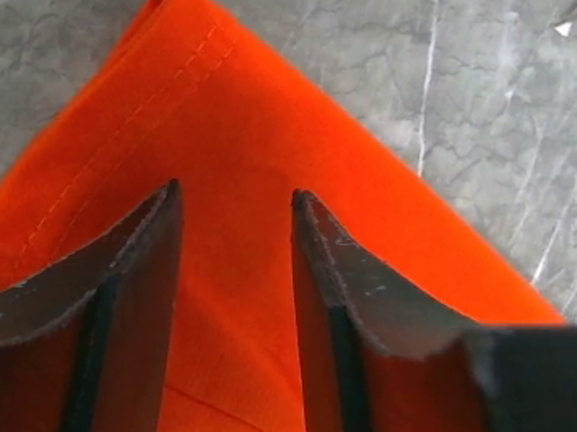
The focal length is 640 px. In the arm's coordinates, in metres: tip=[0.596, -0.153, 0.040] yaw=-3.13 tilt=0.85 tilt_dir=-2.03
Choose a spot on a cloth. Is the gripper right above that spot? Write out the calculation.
Cloth: pixel (192, 101)
Where the gripper would land: (224, 194)
Error right in the picture ~ -0.009 m
Error up in the picture ~ 0.023 m
Picture right, in the arm's axes = (cos(yaw), sin(yaw)) = (cos(-3.13), sin(-3.13)) = (-1.000, -0.012)
Picture up, in the arm's axes = (-sin(yaw), cos(yaw)) = (0.012, -1.000)
Move = error right * picture right + error up * picture up = -0.009 * (-1.000, -0.012) + 0.023 * (0.012, -1.000) = (0.009, -0.023) m
Target = tip + move = (0.596, -0.153) + (0.009, -0.023) = (0.605, -0.176) m
Length of the move = sqrt(0.009**2 + (-0.023)**2) = 0.025 m
Lined up (within 0.02 m)? 0.025 >= 0.02, so no
